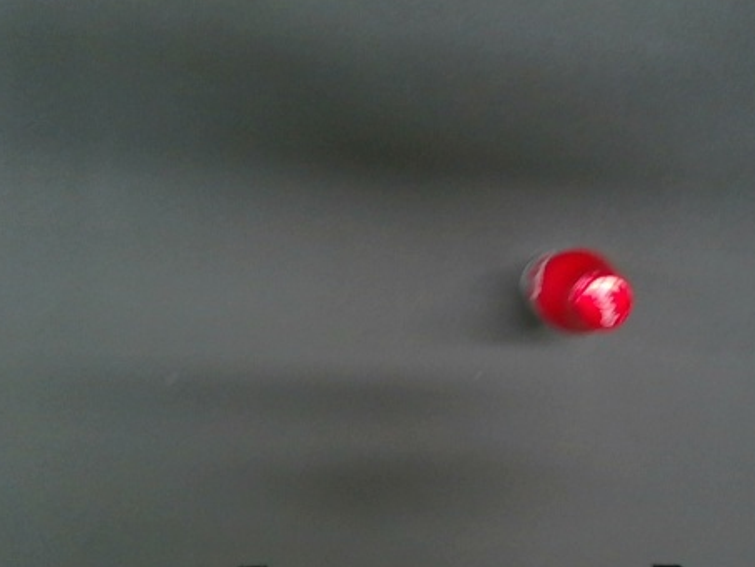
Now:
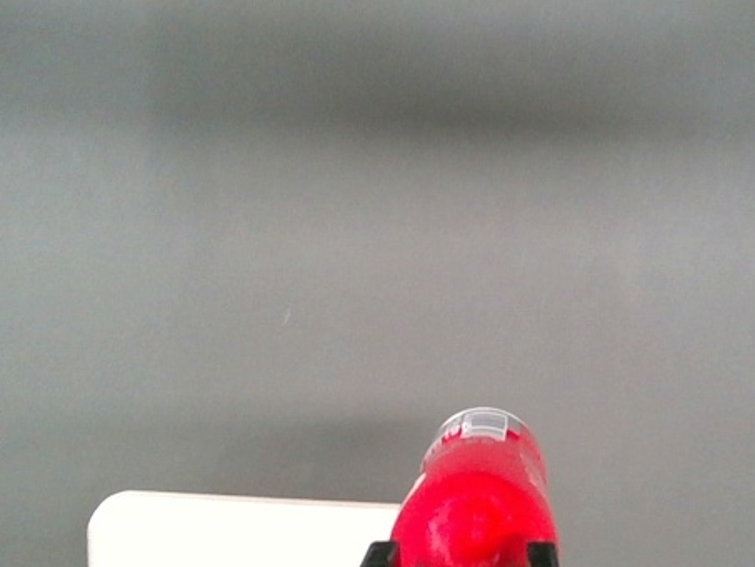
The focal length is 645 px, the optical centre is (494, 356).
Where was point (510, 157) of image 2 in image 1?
[445, 205]
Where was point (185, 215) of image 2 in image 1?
[53, 256]
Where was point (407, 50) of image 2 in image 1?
[325, 73]
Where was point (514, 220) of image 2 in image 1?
[446, 280]
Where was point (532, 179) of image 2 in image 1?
[470, 231]
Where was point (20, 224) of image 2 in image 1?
out of view
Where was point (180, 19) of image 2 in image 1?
[52, 21]
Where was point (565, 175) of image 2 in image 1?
[510, 229]
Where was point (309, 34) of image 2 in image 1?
[208, 47]
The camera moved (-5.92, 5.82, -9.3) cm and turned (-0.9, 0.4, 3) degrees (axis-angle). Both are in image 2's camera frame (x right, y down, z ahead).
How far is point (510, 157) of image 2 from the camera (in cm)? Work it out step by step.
In image 1: (445, 205)
Lens distortion: small
Corrected for the turn = (445, 205) rotated by (0.9, -0.4, -3) degrees = (432, 197)
Parallax in x = 432 - 510 = -78 px
Pixels from centre = 432 - 494 = -62 px
Depth = (focal length * move right - pixels from centre * move ahead) / parallax = (645 * (-5.92) - (-62) * (-9.3)) / (-78) = (-3818.4 - 576.6) / (-78) = -4395 / (-78) = 56.3 cm
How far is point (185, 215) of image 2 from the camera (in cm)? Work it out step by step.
In image 1: (53, 256)
Lens distortion: small
Corrected for the turn = (53, 256) rotated by (0.9, -0.4, -3) degrees = (40, 269)
Parallax in x = 40 - 185 = -145 px
Pixels from centre = 40 - 494 = -454 px
Depth = (focal length * move right - pixels from centre * move ahead) / parallax = (645 * (-5.92) - (-454) * (-9.3)) / (-145) = (-3818.4 - 4222.2) / (-145) = -8040.6 / (-145) = 55.5 cm
